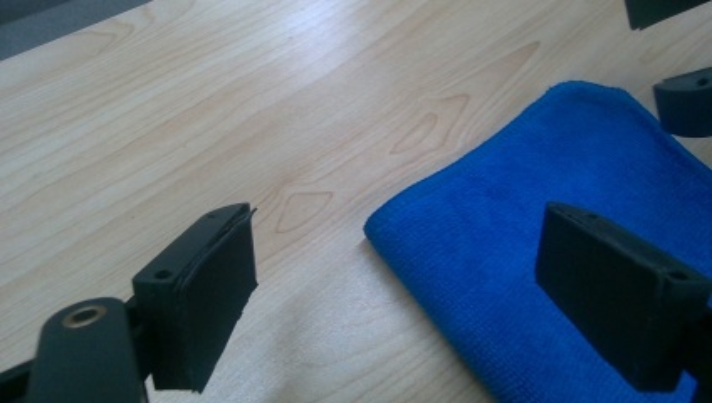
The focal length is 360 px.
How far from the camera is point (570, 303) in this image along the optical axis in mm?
85

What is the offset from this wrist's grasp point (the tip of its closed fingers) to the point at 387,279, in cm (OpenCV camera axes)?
(0.3, 2.7, 4.1)

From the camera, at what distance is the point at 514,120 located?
18.3 cm

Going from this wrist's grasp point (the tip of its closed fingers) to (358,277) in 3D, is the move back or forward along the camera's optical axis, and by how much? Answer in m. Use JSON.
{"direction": "forward", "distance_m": 0.040}

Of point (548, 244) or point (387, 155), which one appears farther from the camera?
point (387, 155)

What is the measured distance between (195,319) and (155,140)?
145mm

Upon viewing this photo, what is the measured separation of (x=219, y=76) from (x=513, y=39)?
0.18m

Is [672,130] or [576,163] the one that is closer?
[672,130]

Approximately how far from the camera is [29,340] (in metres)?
0.14

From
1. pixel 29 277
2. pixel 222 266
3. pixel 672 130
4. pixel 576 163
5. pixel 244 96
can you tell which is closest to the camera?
pixel 222 266

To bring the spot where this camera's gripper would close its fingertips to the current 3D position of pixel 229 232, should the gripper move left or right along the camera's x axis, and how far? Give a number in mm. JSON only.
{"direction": "left", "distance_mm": 39}

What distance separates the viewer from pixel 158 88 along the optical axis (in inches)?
7.87

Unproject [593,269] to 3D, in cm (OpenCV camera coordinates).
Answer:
(5.1, 1.5, 7.7)

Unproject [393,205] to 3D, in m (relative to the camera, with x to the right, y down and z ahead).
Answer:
(0.015, 0.002, 0.143)

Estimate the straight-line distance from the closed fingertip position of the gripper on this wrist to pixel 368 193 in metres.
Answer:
0.06

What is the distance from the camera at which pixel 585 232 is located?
80mm

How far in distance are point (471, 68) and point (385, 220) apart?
12.8 cm

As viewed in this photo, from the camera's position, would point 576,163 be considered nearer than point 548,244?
No

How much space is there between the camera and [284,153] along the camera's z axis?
0.18 metres

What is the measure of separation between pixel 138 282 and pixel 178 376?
0.065ft

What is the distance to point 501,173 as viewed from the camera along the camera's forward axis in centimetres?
17.0

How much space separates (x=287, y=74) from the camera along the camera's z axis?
8.19 inches

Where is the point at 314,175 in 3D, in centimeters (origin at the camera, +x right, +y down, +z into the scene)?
(-1.9, -1.2, 17.6)

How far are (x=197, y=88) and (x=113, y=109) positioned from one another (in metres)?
0.04

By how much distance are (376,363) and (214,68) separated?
0.588 feet

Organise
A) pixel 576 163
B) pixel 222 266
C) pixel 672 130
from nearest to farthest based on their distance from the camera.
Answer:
pixel 222 266
pixel 672 130
pixel 576 163

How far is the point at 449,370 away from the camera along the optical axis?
137 mm
